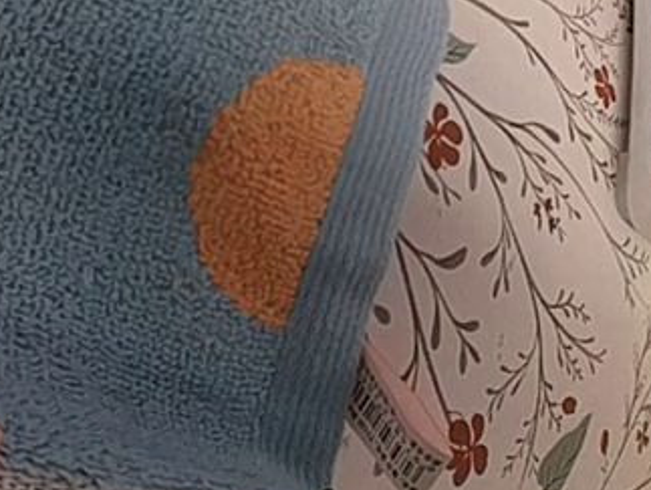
point-to-point distance pixel x=452, y=208–pixel x=248, y=309 (cm)	7.0
camera-to-pixel x=71, y=168 distance (cm)	8.4
pixel x=498, y=275 distance from lens (cm)	16.9
nearer of pixel x=452, y=208 and pixel x=240, y=470	pixel x=240, y=470
estimated depth of pixel x=248, y=309 (cm)	10.3
pixel x=125, y=307 distance from viewpoint (cm)	9.0
